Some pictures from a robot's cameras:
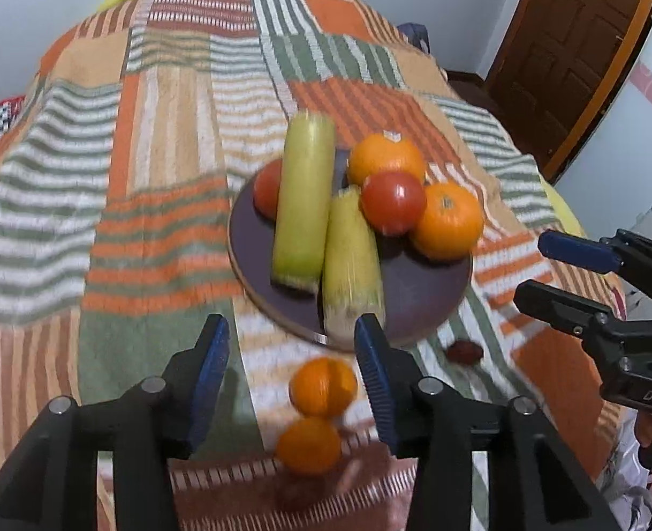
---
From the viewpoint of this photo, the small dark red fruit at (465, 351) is 208 mm away.
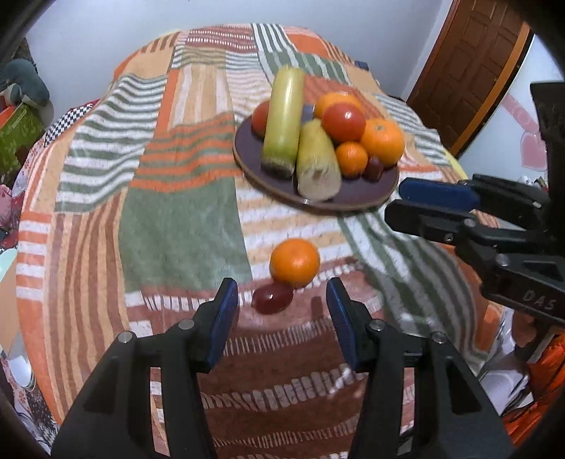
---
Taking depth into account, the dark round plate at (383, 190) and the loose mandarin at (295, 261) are 128 mm apart.
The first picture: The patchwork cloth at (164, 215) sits 237 mm from the camera.
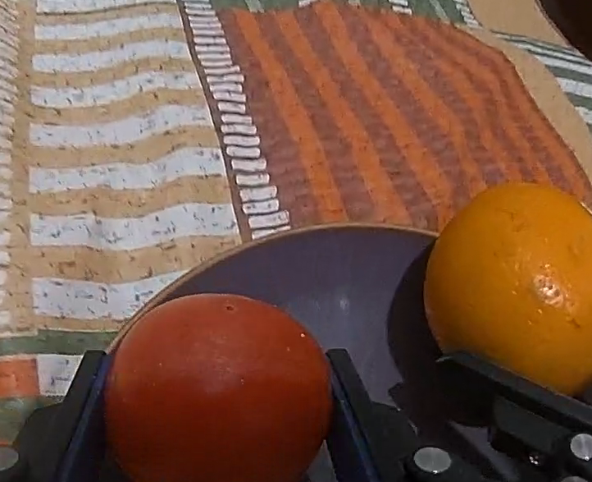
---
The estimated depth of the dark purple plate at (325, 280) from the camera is 163 mm.
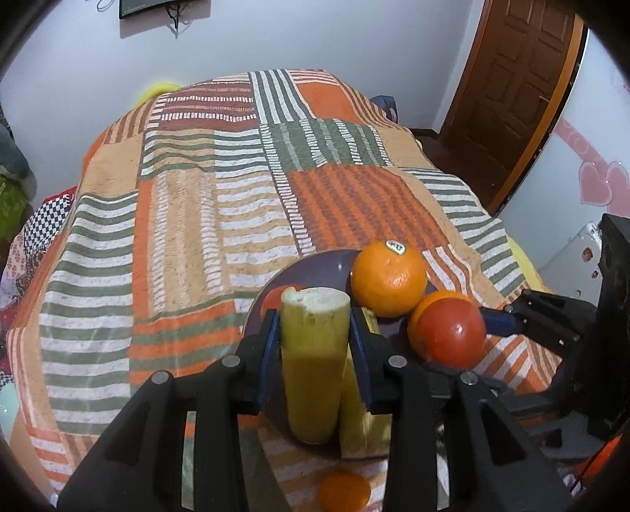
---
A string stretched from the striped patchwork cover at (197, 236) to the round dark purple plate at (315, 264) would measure 124 mm.
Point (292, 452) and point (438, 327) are 136 mm apart.
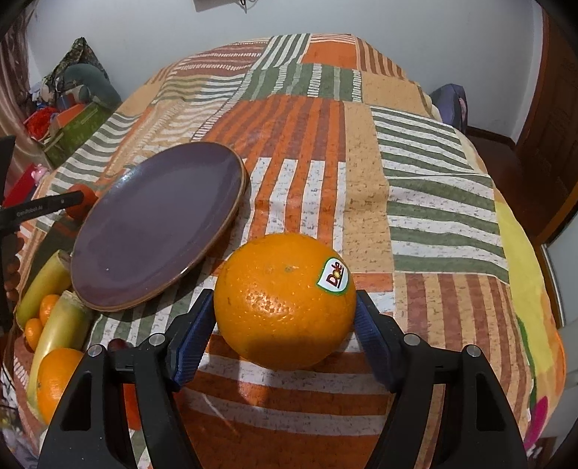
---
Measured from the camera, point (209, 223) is 158 mm away.
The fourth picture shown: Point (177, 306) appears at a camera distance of 193 mm.
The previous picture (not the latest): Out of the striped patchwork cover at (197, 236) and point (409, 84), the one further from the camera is point (409, 84).
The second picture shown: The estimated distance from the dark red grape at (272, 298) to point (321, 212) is 94 mm.
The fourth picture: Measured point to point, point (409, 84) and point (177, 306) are 1897 mm apart.
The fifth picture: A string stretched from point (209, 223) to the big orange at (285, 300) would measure 102 mm.
